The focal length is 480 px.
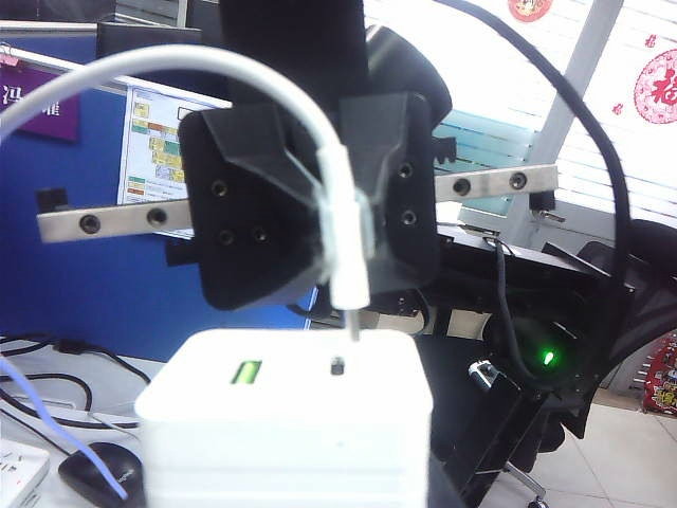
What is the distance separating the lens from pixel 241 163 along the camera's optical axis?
0.140m

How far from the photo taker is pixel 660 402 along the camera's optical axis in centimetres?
222.6

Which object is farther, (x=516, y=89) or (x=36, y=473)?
(x=516, y=89)

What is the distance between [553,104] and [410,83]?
159.1 cm

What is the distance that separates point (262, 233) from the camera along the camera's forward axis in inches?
6.07

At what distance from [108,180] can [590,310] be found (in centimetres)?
63.6

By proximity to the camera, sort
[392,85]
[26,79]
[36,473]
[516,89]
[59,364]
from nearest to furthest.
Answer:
[392,85], [36,473], [26,79], [59,364], [516,89]

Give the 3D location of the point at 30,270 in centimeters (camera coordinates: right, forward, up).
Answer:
(-49.2, 74.8, -2.3)

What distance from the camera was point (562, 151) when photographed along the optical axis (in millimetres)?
1697

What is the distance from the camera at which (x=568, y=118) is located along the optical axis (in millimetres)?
1643

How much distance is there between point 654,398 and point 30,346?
2455 mm

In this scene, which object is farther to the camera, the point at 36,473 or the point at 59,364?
the point at 59,364

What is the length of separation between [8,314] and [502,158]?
4.980ft

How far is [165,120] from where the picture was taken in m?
0.661

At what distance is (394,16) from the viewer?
155.5 cm

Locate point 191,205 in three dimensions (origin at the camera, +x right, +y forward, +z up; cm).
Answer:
(-4.9, 15.1, 1.6)

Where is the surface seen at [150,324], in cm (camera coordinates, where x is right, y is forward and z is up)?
(-32.5, 79.6, -11.4)

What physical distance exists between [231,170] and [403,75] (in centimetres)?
13.2

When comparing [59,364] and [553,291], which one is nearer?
[553,291]

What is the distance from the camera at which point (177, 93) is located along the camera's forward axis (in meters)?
0.647

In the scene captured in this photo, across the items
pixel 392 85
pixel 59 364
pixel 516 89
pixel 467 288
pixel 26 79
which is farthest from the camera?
pixel 516 89

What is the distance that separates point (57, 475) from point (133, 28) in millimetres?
770

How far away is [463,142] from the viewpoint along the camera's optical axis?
67.51 inches
